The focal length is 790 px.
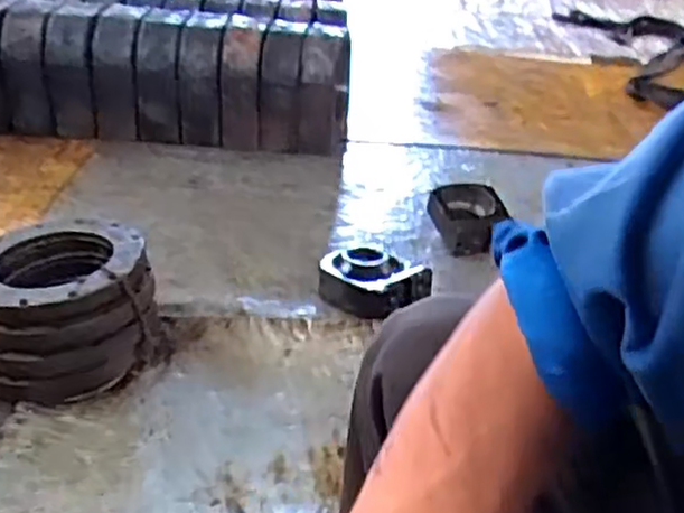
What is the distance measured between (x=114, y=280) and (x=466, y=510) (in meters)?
0.92

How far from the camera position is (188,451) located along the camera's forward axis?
1167 millimetres

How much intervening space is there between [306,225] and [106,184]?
462 millimetres

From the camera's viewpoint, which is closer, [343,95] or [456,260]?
[456,260]

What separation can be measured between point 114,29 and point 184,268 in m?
0.85

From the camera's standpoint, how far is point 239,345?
4.397 ft

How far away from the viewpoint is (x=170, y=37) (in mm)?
2065

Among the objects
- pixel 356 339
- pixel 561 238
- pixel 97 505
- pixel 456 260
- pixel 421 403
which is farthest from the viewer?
pixel 456 260

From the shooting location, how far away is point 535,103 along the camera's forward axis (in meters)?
2.84

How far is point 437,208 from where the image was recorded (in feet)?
5.67

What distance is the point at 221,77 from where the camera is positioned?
2.04 metres

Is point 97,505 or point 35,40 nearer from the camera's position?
point 97,505

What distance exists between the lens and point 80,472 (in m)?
1.12

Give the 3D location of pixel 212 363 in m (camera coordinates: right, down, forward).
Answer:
(-0.200, 0.168, 1.309)

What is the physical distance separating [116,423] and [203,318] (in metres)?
0.24

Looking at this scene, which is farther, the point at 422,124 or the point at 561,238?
the point at 422,124

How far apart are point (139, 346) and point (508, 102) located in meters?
1.85

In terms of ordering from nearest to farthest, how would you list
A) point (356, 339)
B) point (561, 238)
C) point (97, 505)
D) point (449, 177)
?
point (561, 238) → point (97, 505) → point (356, 339) → point (449, 177)

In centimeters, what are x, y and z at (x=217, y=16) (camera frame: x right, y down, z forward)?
(-33.1, -65.3, 218.6)

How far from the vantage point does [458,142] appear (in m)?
2.33

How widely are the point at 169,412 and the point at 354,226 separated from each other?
0.72 metres

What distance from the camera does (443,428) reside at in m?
0.38

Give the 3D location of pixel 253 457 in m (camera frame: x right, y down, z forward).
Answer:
(-0.121, 0.284, 1.171)
